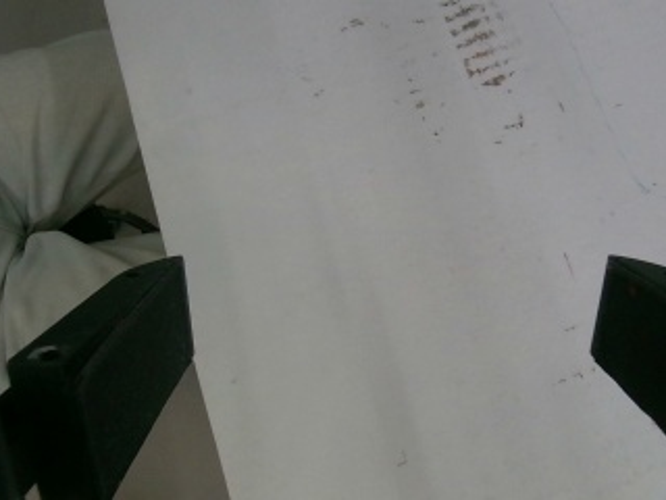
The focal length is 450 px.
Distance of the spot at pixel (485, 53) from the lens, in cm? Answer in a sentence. From the lens, the spot at pixel (485, 53) is about 31 cm away.
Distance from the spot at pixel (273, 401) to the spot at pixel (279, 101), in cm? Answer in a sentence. The distance of the spot at pixel (279, 101) from the spot at pixel (273, 401) is about 19 cm.
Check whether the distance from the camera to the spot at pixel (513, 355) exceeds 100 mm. yep
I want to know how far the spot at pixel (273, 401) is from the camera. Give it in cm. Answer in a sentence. The estimated depth of the spot at pixel (273, 401) from the camera is 27 cm.
